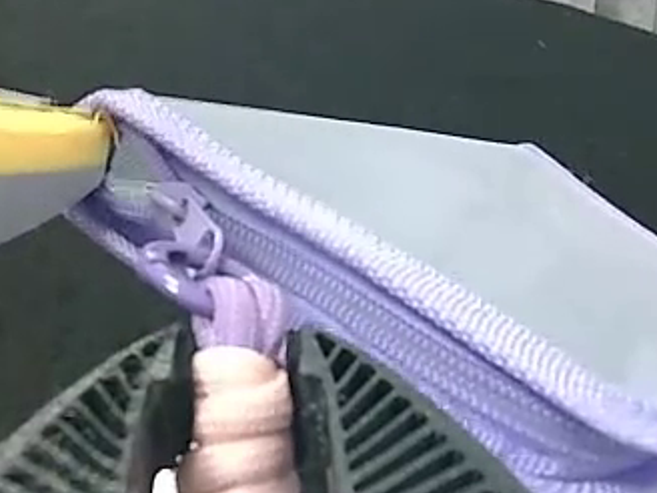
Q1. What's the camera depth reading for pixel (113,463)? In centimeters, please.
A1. 10.4 cm

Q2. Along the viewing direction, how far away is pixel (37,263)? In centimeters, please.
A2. 32.3 cm

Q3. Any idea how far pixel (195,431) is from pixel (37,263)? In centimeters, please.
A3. 21.3 cm

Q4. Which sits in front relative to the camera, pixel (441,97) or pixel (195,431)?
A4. pixel (195,431)

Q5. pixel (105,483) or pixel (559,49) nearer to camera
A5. pixel (105,483)

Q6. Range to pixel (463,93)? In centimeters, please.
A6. 41.7 cm

